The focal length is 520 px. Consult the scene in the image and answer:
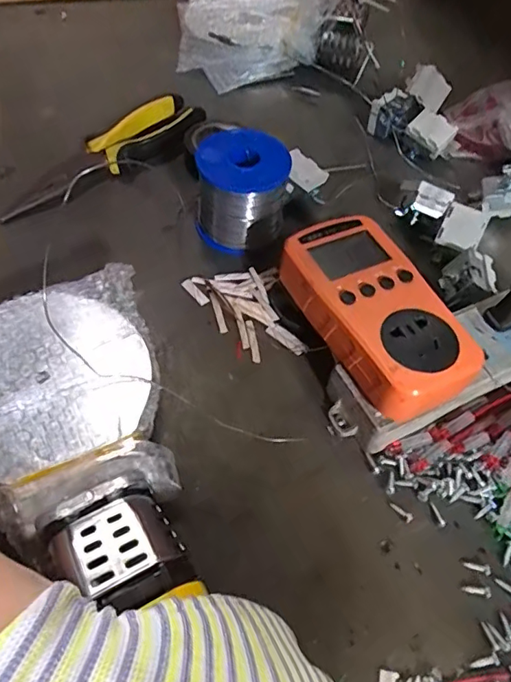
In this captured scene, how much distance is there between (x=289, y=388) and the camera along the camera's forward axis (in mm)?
338

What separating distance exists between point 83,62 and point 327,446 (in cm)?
48.4

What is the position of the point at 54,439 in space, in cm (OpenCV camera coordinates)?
(-10.4, 5.1, 26.9)

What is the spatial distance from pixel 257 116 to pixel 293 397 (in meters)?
0.322

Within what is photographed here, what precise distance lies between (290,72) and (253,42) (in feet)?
0.155

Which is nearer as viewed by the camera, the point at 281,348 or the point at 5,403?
the point at 5,403

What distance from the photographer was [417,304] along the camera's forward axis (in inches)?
11.67

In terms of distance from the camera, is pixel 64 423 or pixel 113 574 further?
pixel 64 423

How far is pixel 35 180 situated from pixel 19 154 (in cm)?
16.5

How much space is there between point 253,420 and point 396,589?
0.121 m

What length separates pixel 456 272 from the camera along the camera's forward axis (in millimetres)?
367

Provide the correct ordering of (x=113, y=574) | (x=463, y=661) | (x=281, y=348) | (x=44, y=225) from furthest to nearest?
(x=44, y=225)
(x=281, y=348)
(x=463, y=661)
(x=113, y=574)

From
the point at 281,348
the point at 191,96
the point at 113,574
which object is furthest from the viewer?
the point at 191,96

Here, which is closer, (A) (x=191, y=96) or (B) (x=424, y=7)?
(A) (x=191, y=96)

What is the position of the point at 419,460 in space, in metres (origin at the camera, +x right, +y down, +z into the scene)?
(0.097, 0.071, 0.309)

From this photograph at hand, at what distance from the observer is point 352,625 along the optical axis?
0.262 metres

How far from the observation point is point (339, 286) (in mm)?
298

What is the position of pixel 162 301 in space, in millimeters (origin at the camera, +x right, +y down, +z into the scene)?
(-65, -28, 366)

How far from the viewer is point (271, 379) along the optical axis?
342 millimetres

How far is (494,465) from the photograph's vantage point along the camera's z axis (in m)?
0.311

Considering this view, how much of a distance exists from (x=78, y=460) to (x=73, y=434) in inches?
0.61

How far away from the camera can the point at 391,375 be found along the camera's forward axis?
26.9cm

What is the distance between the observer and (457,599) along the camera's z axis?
275 mm
